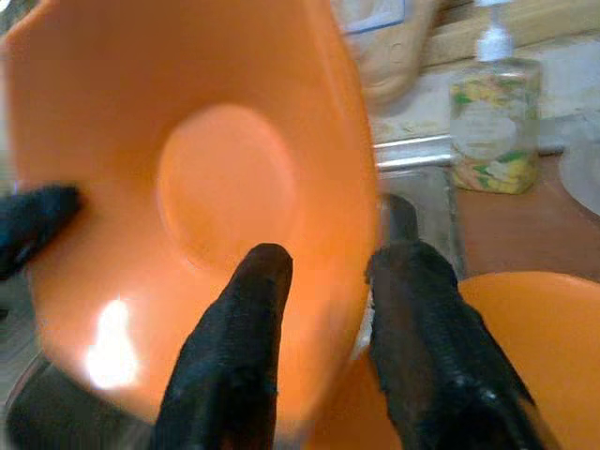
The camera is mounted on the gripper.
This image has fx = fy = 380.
what is distance between the soap dispenser at (487, 112) and the point at (42, 96)
(in mm) Digits only. 354
What is the depth value of the soap dispenser at (487, 112) (mm)? Digits only. 354
Compute the depth of the point at (553, 257) in camera coordinates. (in mm) Digits only. 288
Are the camera and the point at (42, 96) separated by more than 400 millimetres? Nope.
